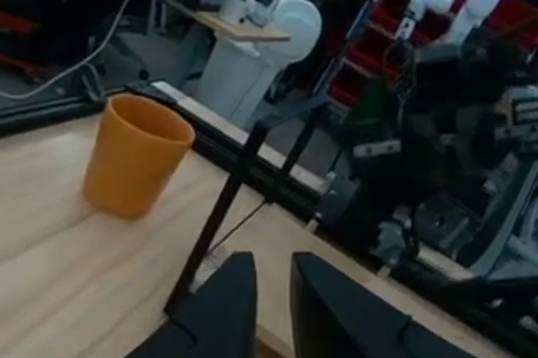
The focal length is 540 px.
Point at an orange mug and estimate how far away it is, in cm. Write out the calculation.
Location: (139, 176)
Edges: (106, 211), (159, 105)
Span in pixels = √((159 − 106)² + (211 − 105)²) = 119 px
Physical span ≈ 12.0 cm
Depth = focal length × physical span ÷ span in pixels = 540 × 12.0 ÷ 119 = 54.5 cm
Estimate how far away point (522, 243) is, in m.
2.075
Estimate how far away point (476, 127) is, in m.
0.490
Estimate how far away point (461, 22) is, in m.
2.237
